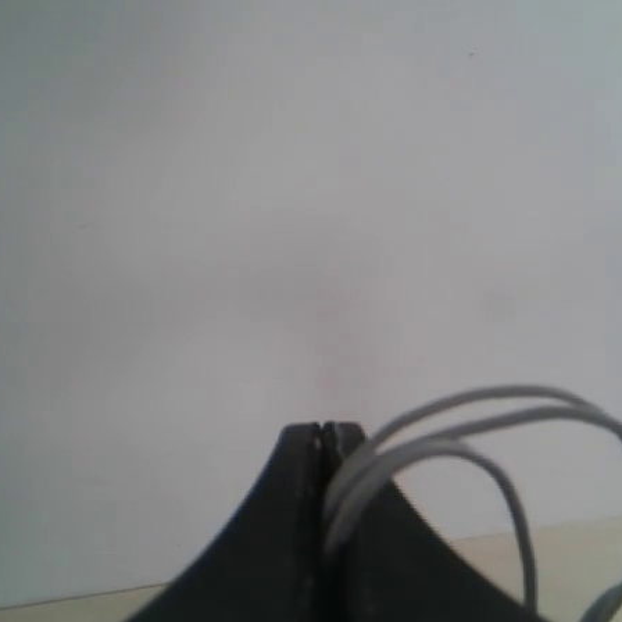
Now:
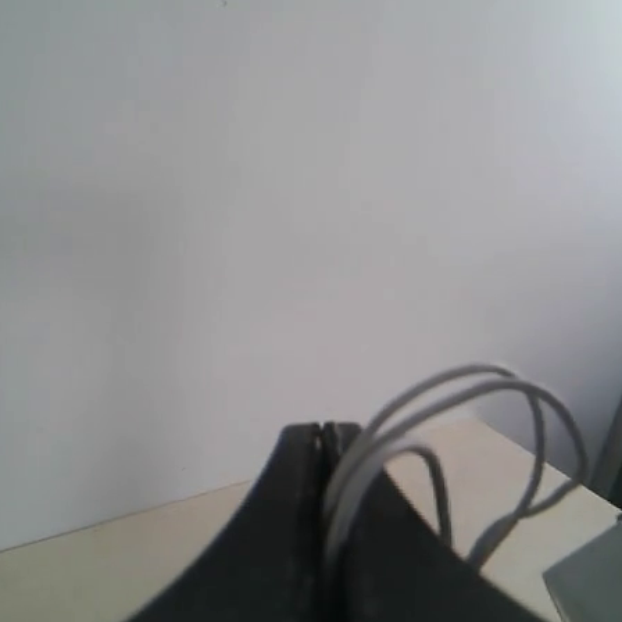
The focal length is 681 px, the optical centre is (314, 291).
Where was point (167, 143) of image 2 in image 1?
[408, 196]
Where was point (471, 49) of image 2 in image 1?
out of view
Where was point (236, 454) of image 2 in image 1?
[458, 512]
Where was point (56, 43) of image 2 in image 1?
[317, 108]
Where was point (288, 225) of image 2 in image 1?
[523, 277]
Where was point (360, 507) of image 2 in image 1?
on the gripper
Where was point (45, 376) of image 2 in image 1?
[285, 415]
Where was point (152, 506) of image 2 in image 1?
hidden
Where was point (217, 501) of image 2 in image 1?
hidden
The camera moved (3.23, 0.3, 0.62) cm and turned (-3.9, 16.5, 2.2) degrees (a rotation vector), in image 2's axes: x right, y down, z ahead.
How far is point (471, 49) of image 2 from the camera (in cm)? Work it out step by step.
Match in image 1: out of view, so can't triangulate
Depth ≈ 78.6 cm
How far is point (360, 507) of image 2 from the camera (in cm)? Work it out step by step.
Match in image 1: it moves with the camera, so can't triangulate
Depth ≈ 8.7 cm
